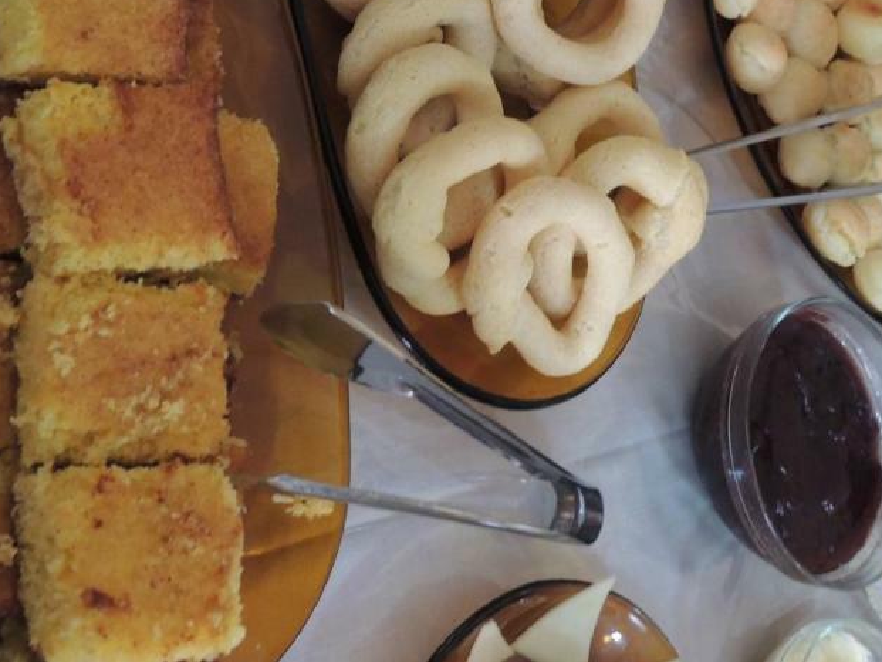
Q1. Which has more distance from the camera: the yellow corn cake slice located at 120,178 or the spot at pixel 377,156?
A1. spot at pixel 377,156

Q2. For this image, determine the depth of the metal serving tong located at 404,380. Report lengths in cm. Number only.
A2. 49.2

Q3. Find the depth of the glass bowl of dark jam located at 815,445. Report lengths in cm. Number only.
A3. 62.9

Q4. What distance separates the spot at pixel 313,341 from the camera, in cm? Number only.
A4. 48.6

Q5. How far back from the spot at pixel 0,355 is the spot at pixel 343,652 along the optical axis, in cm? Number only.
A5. 8.6

